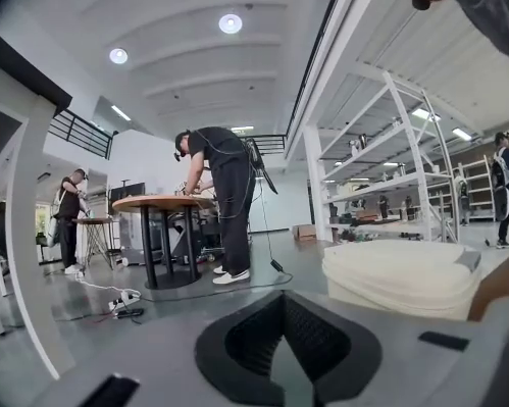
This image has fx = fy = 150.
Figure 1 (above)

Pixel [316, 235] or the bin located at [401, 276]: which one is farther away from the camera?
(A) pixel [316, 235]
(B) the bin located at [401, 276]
A

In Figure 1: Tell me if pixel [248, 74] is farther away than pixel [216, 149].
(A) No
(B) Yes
B

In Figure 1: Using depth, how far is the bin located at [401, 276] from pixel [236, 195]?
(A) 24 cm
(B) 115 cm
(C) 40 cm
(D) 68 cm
B

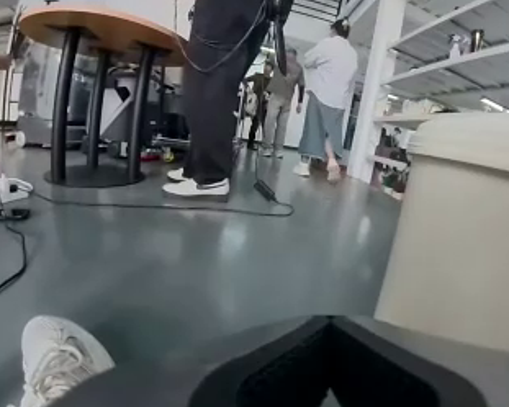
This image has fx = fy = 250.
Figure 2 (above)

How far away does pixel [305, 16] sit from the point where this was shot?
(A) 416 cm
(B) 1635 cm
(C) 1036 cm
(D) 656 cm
A

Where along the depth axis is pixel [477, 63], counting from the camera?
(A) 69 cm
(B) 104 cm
B

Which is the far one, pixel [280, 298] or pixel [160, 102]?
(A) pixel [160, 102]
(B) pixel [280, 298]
A

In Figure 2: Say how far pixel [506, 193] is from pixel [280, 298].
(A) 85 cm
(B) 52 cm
B

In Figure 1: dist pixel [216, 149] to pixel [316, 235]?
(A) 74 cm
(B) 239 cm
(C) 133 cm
B

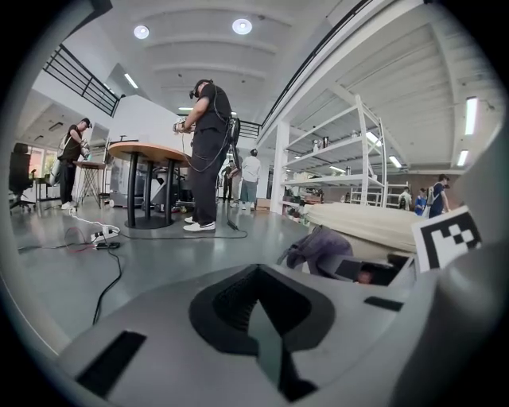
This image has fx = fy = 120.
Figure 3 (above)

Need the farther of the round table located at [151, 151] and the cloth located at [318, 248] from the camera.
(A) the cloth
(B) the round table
B

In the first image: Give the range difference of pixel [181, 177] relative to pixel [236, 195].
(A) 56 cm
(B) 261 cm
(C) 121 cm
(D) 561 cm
B

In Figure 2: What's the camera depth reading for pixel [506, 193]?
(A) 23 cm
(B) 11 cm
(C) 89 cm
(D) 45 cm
B

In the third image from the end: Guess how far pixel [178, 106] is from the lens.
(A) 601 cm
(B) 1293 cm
A

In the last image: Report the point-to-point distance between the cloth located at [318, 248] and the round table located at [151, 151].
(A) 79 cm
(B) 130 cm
B

